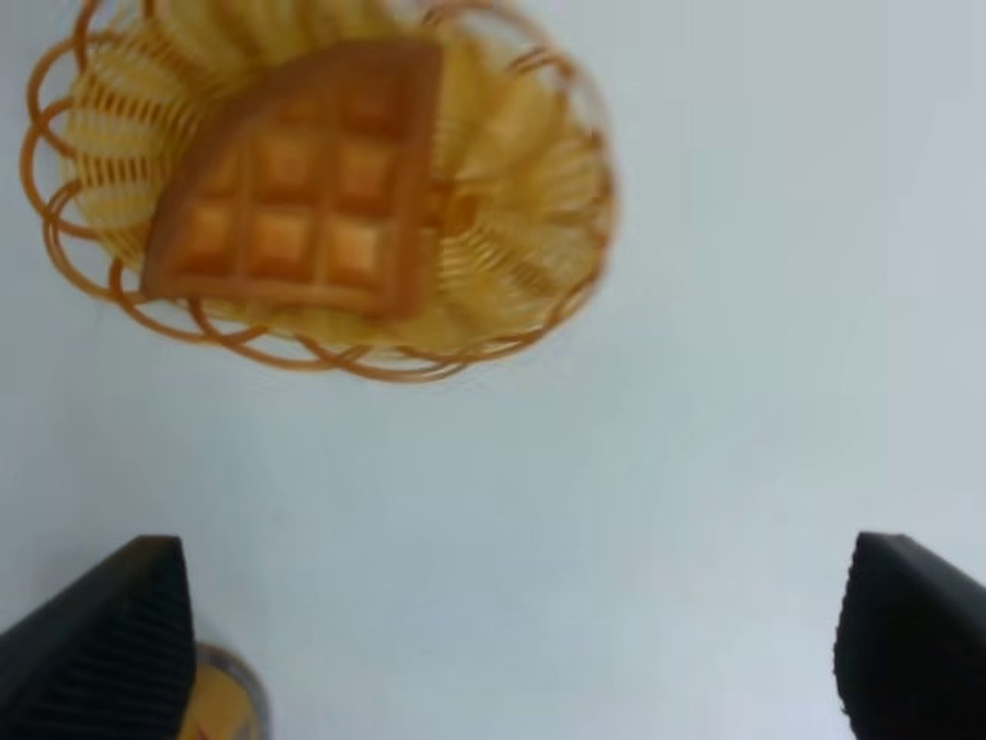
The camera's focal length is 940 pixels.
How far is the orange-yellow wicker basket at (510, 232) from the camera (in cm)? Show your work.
Physical span ≈ 20.1 cm
Opposite edges: (26, 191), (613, 191)
Span in the image = 613 − 26 = 587 px
Depth = focal length × physical span ÷ span in the image = 940 × 20.1 ÷ 587 = 32.2 cm
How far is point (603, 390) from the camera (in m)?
0.337
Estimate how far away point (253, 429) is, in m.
0.337
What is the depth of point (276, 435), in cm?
33.7
